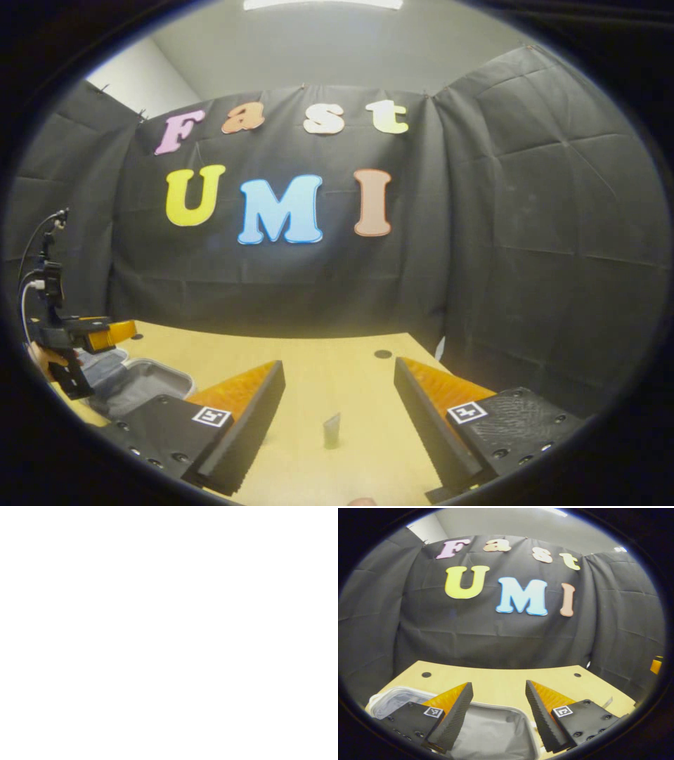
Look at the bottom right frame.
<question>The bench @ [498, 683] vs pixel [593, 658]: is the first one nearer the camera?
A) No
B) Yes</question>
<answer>B</answer>
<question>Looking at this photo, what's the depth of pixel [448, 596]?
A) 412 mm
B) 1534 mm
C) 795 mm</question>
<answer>C</answer>
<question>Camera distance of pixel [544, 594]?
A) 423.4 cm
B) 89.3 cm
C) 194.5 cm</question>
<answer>B</answer>
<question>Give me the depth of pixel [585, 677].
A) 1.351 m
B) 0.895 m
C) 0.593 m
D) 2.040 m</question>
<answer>C</answer>
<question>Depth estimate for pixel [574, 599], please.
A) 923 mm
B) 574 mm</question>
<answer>A</answer>
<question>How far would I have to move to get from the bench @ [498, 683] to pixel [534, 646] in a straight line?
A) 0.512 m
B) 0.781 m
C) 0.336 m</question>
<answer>A</answer>
